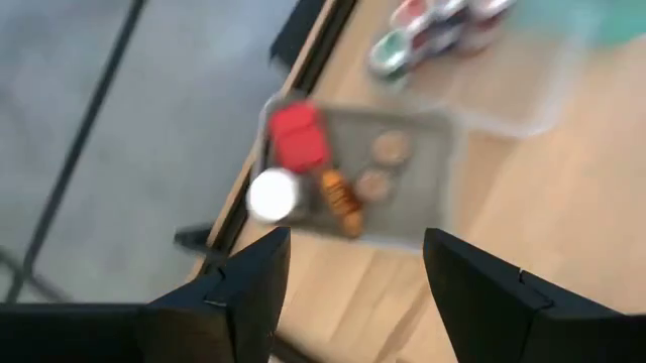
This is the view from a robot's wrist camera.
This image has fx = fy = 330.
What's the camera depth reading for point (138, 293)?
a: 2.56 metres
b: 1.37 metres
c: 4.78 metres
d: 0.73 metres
b: 1.37 metres
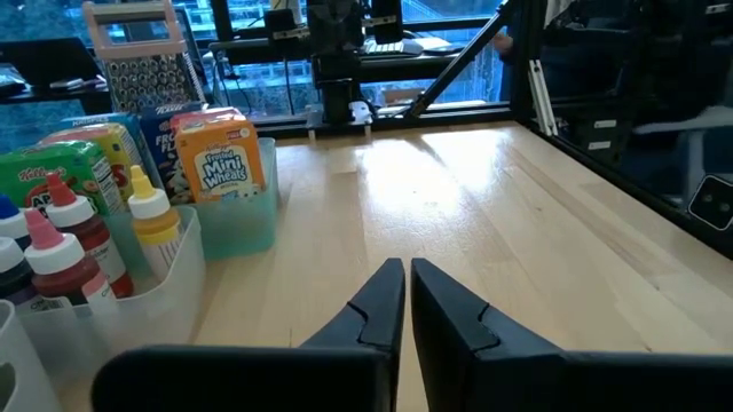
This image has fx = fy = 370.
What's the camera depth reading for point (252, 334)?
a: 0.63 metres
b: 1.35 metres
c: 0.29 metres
c: 0.29 metres
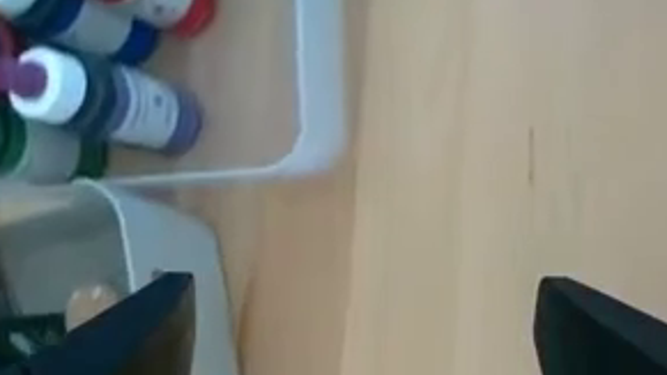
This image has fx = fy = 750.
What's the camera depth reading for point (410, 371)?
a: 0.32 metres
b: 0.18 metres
a: 0.32 metres
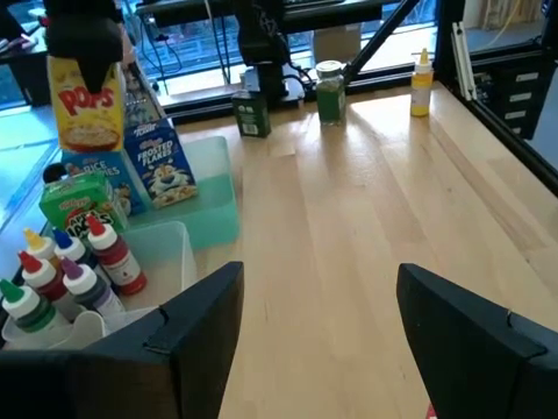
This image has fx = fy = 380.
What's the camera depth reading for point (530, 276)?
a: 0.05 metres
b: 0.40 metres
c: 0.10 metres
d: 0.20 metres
b: 0.40 metres
